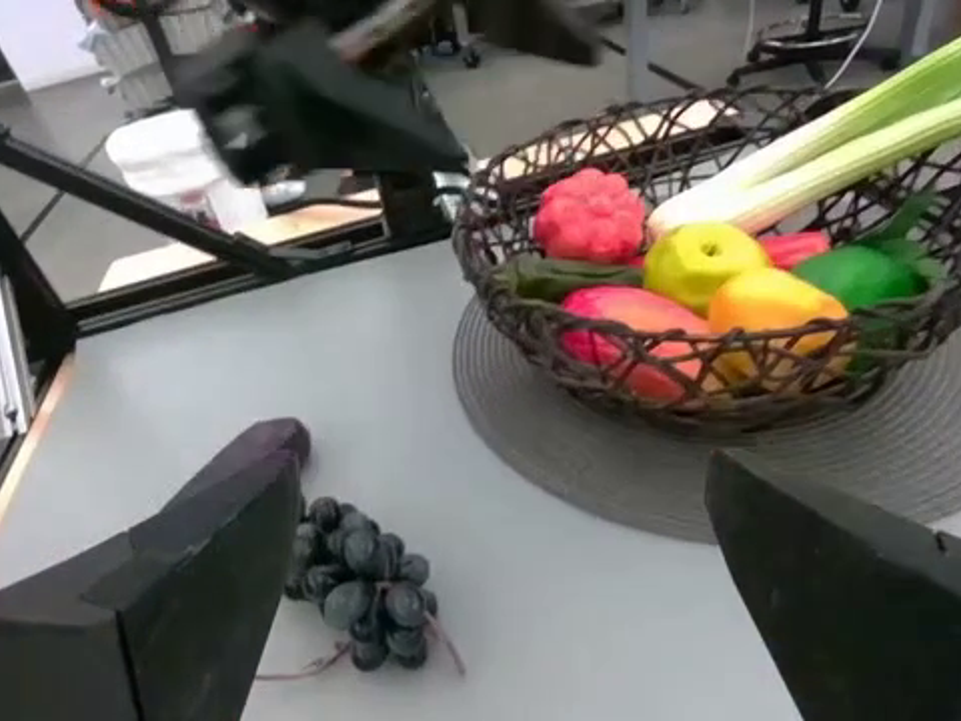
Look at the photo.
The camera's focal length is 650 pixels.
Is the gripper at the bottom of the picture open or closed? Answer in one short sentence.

The gripper is open.

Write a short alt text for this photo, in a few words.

Robot gripper over a table with grapes and a produce basket

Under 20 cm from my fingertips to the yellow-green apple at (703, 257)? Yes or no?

no

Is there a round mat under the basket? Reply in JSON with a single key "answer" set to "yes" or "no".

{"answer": "yes"}

